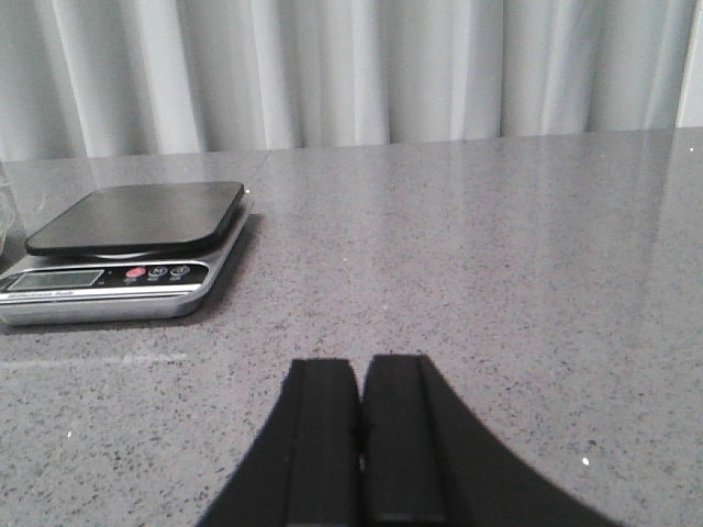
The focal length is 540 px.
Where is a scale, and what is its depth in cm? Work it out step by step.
Location: (137, 251)
Edges: (25, 257), (232, 247)
Size in the image = √((232 − 25)² + (257 − 247)²) = 207 px
Physical size ≈ 14.8 cm
Distance from the camera = focal length × physical size ÷ size in the image = 540 × 14.8 ÷ 207 = 38.6 cm
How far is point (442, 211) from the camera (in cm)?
50.5
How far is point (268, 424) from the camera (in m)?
0.087
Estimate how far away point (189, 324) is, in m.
0.337
